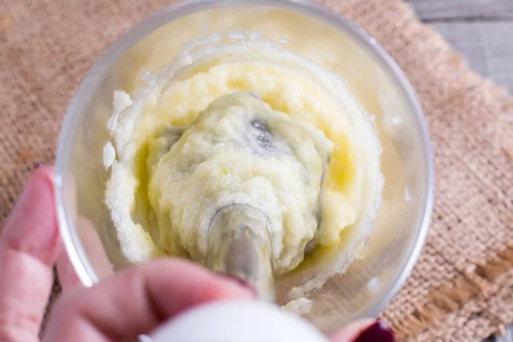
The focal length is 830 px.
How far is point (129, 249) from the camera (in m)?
0.261
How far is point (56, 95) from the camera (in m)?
0.326
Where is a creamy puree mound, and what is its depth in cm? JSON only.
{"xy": [240, 157], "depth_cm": 25.7}
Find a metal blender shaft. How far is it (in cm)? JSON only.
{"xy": [242, 247], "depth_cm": 23.1}
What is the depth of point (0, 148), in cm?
32.0
